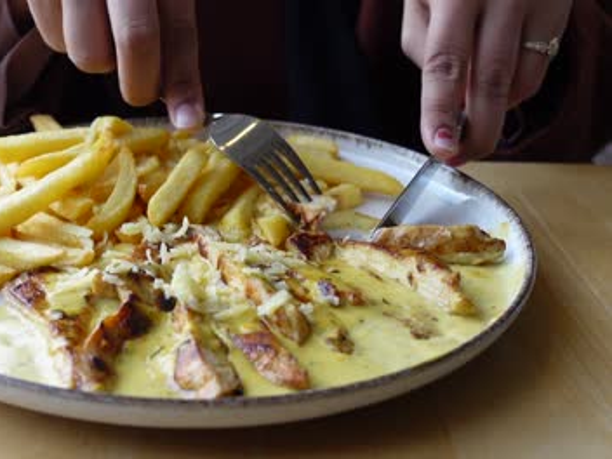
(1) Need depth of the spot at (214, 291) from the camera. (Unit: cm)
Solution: Maybe 50.8 centimetres.
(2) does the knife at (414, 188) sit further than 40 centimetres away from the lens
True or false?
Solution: true
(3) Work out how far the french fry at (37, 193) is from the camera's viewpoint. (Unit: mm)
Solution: About 554 millimetres.
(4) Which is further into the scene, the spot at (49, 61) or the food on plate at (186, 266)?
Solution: The spot at (49, 61), by depth.
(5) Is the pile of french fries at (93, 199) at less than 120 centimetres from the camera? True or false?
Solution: true
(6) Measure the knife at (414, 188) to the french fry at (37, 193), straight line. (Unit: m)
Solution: Just about 0.169 metres.
